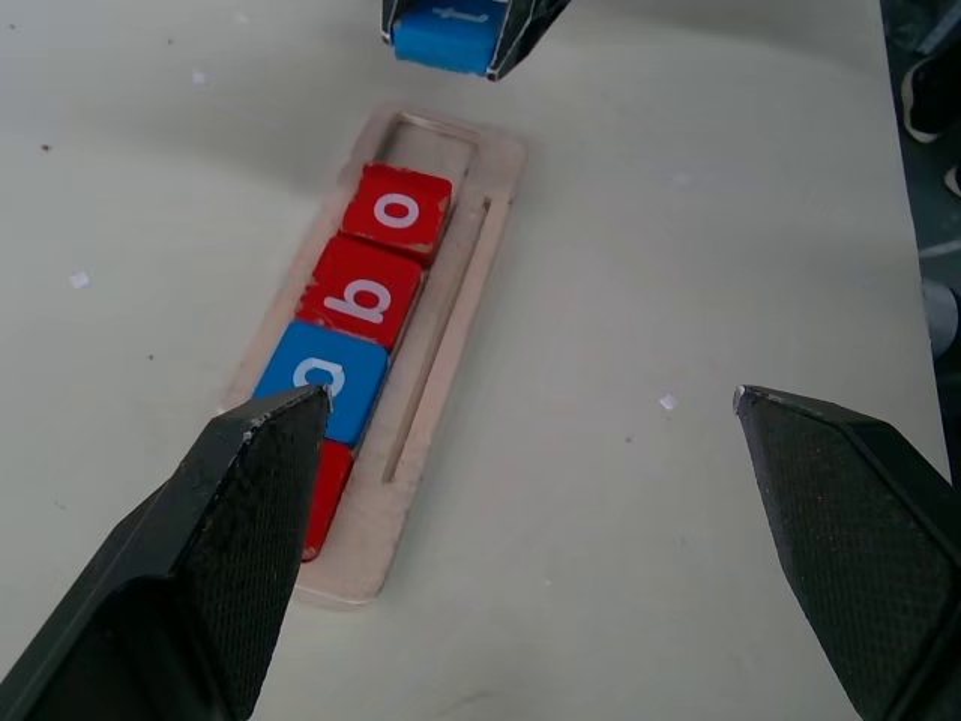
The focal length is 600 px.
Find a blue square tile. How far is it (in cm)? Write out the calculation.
Pixel: (449, 35)
Endpoints: (395, 26), (496, 39)
Apparent size = sqrt((496 - 395)^2 + (39 - 26)^2) = 102 px
Actual size: about 3.0 cm
Depth = focal length * actual size / apparent size = 600 * 3.0 / 102 = 17.6 cm
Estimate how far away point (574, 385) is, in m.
0.19
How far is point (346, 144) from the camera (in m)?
0.22
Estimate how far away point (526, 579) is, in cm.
16.1
